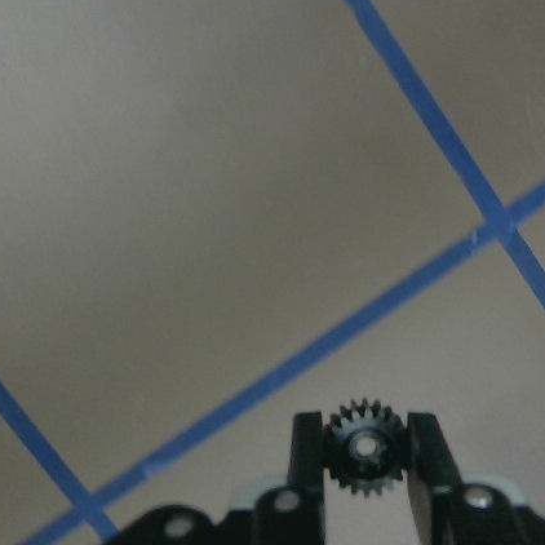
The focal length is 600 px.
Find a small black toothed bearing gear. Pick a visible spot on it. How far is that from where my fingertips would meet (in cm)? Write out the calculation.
Where the fingertips would meet: at (364, 451), depth ≈ 16.0 cm
Small black toothed bearing gear: at (364, 438), depth ≈ 15.0 cm
Ahead = object depth - fingertip depth = 15.0 - 16.0 = -1.0 cm
Right of the fingertips ≈ -0.1 cm
Down from the fingertips ≈ -0.7 cm
Distance = √(ahead² + right² + down²) = √((-1.0)² + (-0.1)² + (-0.7)²) = 1.2 cm
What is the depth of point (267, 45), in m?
0.271
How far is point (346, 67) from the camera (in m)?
0.272
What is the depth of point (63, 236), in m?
0.279
